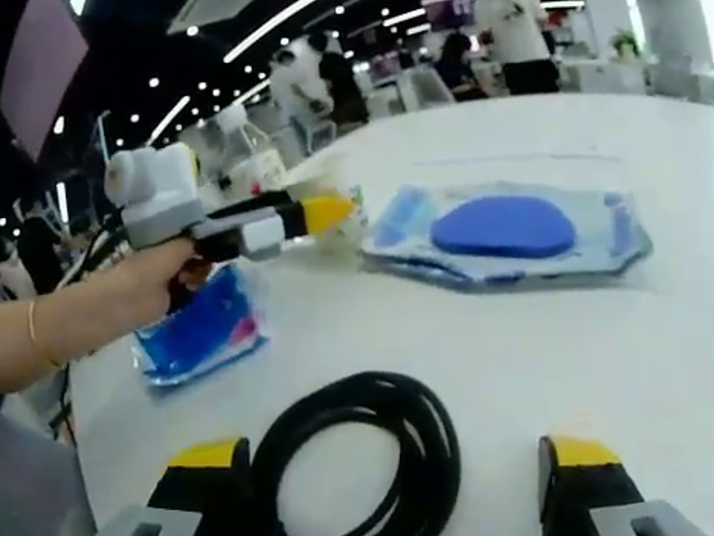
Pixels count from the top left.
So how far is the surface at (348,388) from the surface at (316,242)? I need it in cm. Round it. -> around 18 centimeters
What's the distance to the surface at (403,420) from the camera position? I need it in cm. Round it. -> around 13 centimeters
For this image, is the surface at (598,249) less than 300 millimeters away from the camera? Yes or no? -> yes
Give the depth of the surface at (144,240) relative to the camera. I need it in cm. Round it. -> around 20 centimeters
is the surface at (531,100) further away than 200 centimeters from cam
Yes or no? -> no
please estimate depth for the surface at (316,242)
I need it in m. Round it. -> around 0.32 meters
